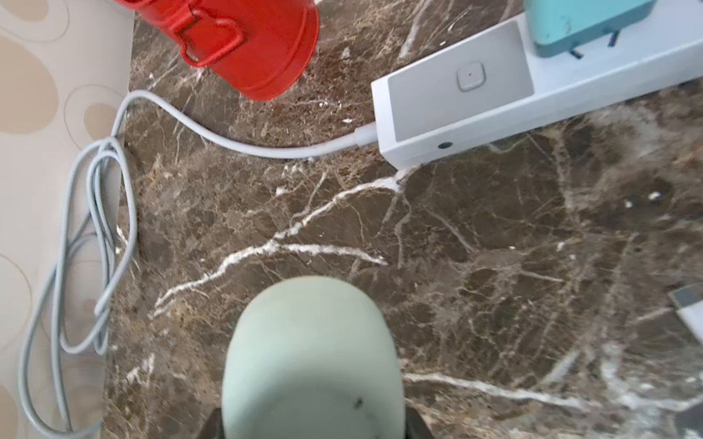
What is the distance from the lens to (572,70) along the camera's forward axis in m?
0.167

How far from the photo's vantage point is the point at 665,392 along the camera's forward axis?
15.8 cm

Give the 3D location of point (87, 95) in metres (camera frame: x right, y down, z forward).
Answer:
(-0.344, -0.152, 0.433)

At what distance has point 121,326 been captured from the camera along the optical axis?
0.333 meters

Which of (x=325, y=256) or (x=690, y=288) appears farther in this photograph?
(x=325, y=256)

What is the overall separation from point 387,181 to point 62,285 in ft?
1.247

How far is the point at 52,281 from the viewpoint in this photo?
1.186 ft

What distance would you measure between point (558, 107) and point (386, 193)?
95 mm

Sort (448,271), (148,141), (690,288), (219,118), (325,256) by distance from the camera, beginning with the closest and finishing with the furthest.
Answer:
(690,288) < (448,271) < (325,256) < (219,118) < (148,141)

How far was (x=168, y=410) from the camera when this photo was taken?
0.927 feet

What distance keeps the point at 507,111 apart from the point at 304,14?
16.8 cm

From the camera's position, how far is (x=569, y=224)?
18.4cm

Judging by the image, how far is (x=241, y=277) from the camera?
0.893 ft

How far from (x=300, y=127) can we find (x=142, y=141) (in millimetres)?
216

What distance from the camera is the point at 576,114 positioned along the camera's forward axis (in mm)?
188

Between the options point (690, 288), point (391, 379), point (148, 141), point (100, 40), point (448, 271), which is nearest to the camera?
point (391, 379)

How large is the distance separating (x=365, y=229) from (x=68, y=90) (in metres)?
0.435

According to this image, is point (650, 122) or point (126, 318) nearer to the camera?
point (650, 122)

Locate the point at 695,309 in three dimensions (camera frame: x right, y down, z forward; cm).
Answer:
(13.2, 3.3, 15.6)

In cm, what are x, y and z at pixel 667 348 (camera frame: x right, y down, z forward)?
(12.7, 4.9, 16.1)

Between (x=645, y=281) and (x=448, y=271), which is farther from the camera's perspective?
(x=448, y=271)

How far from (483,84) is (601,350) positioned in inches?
4.88

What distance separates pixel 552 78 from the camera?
0.170 meters
